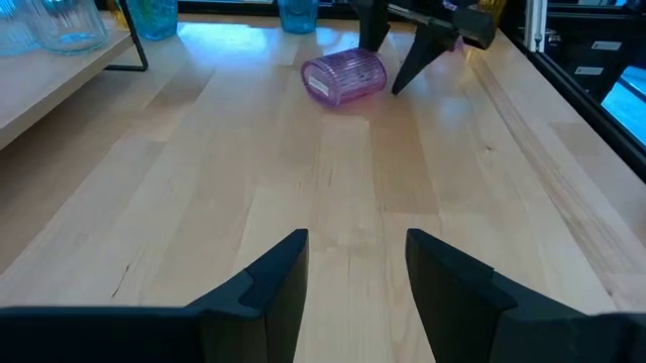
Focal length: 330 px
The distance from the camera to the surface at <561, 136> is 0.324 m.
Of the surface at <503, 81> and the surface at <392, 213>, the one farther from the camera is the surface at <503, 81>.
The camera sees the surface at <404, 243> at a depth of 0.226 m.
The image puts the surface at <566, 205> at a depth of 0.255 m.
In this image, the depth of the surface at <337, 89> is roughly 0.331 m.
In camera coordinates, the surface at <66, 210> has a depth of 0.238 m.
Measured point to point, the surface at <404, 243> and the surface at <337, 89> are 0.178 m apart.
